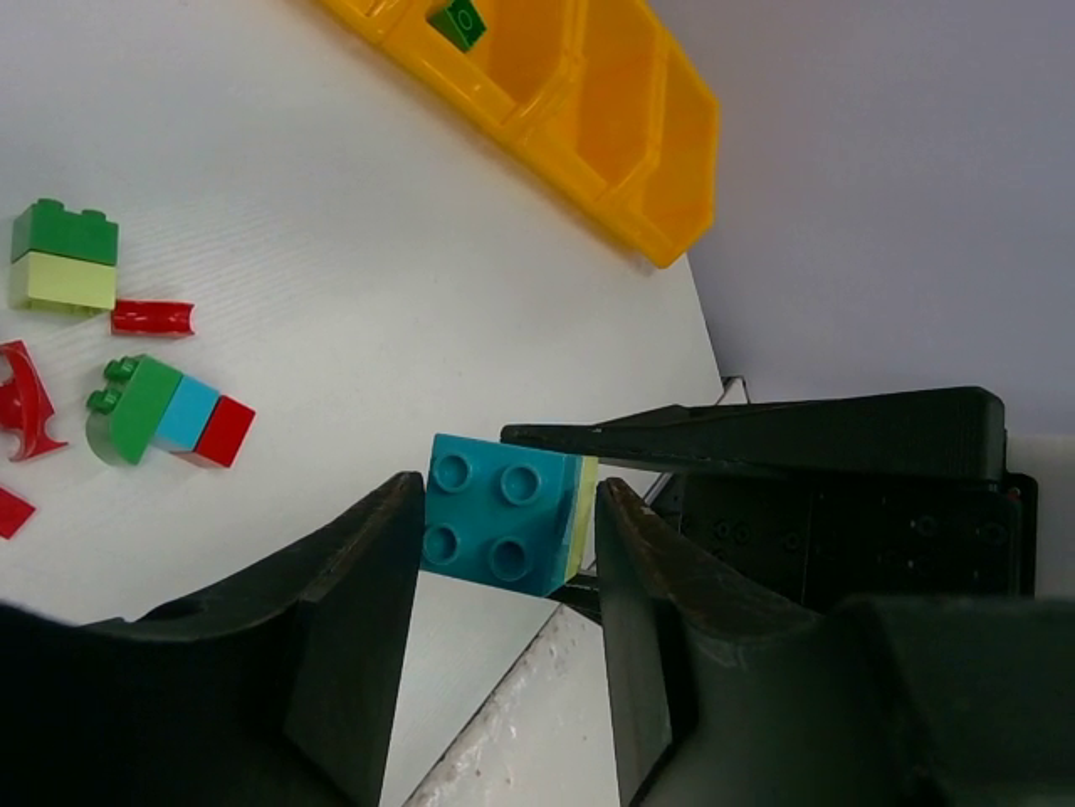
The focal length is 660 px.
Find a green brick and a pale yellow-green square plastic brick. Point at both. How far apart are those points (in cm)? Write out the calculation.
Green brick: pixel (128, 407), depth ~ 28.4 cm
Pale yellow-green square plastic brick: pixel (46, 281), depth ~ 26.3 cm
Difference across the image ~ 5.5 cm
Depth difference = 28.4 - 26.3 = 2.1 cm
Straight-line distance = sqrt(difference across the image**2 + depth difference**2) = sqrt(5.5**2 + 2.1**2) = 5.9 cm
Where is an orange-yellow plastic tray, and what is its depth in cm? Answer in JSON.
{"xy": [558, 101], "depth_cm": 47.7}
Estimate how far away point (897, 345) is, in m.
0.741
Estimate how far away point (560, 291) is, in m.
0.575
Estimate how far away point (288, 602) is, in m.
0.077
